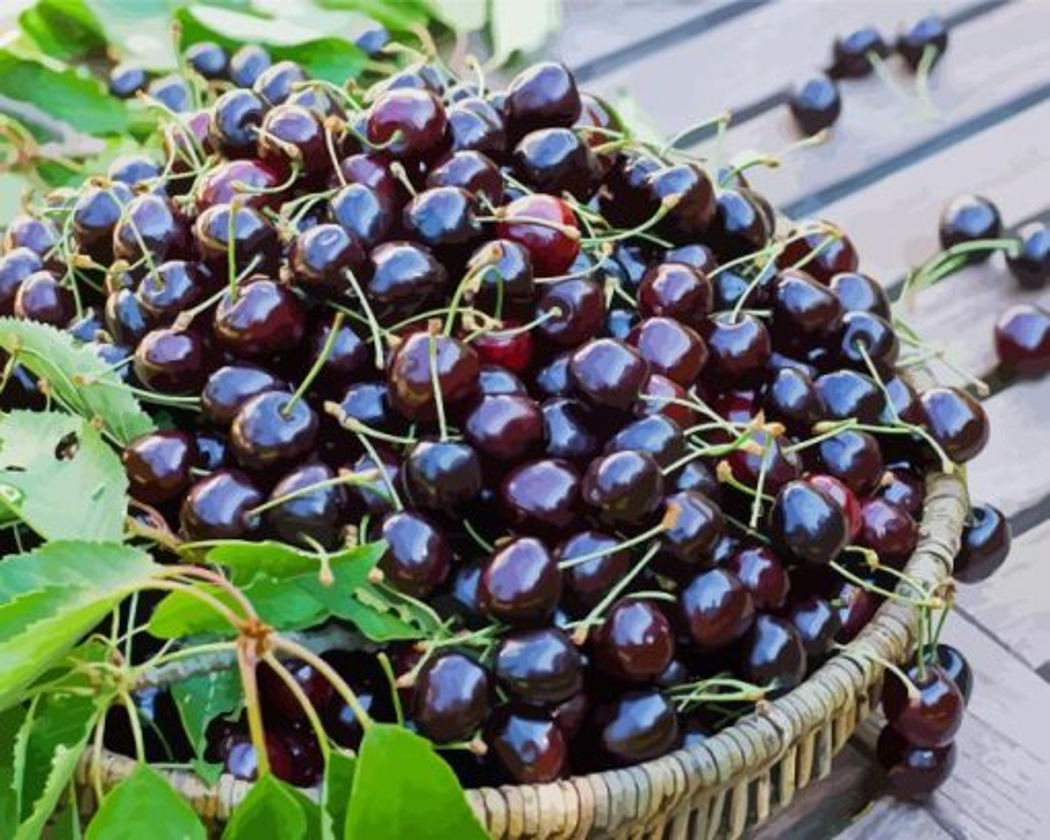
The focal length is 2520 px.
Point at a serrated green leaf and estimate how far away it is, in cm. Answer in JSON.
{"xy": [206, 703], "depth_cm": 70.1}
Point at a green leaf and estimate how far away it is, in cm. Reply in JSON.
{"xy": [274, 40], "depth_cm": 102.9}
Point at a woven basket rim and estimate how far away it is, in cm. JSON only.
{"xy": [719, 746], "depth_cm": 71.1}
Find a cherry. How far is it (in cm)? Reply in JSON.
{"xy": [429, 369], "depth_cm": 71.8}
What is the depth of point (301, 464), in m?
0.736
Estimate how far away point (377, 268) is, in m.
0.740
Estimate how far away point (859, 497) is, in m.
0.799
